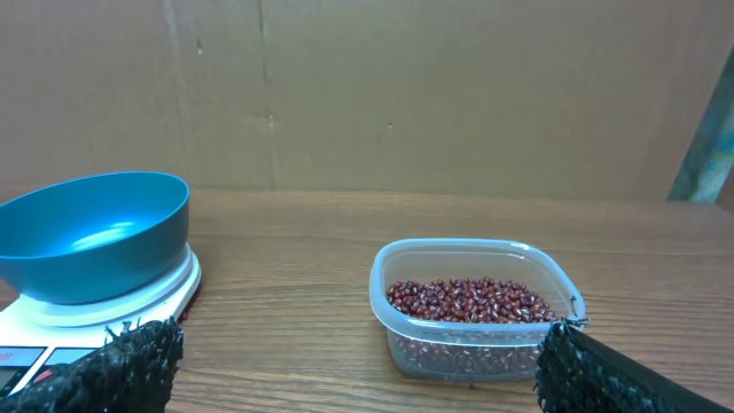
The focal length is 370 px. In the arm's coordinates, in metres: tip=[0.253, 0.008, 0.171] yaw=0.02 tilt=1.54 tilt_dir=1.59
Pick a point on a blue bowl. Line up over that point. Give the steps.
Blue bowl: at (95, 230)
Where the gripper would land: below the picture
Error right in the picture ≈ -0.296 m
Error up in the picture ≈ 0.276 m
Picture right, in the arm's axes = (cos(yaw), sin(yaw)) = (cos(0.02), sin(0.02)) = (1.000, 0.020)
Picture up, in the arm's axes = (-sin(yaw), cos(yaw)) = (-0.020, 1.000)
Move = error right × picture right + error up × picture up = -0.296 × (1.000, 0.020) + 0.276 × (-0.020, 1.000) = (-0.302, 0.270) m
Target = tip + move = (0.253, 0.008) + (-0.302, 0.270) = (-0.049, 0.278) m
Distance to move = √((-0.302)² + 0.270²) = 0.405 m
Already lined up (within 0.02 m)? 0.405 ≥ 0.02, so no
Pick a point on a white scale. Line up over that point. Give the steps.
White scale: at (52, 333)
Where the gripper would land: below the picture
Error right in the picture ≈ -0.260 m
Error up in the picture ≈ 0.154 m
Picture right, in the arm's axes = (cos(yaw), sin(yaw)) = (cos(0.02), sin(0.02)) = (1.000, 0.020)
Picture up, in the arm's axes = (-sin(yaw), cos(yaw)) = (-0.020, 1.000)
Move = error right × picture right + error up × picture up = -0.260 × (1.000, 0.020) + 0.154 × (-0.020, 1.000) = (-0.263, 0.149) m
Target = tip + move = (0.253, 0.008) + (-0.263, 0.149) = (-0.010, 0.157) m
Distance to move = √((-0.263)² + 0.149²) = 0.302 m
Already lined up (within 0.02 m)? 0.302 ≥ 0.02, so no
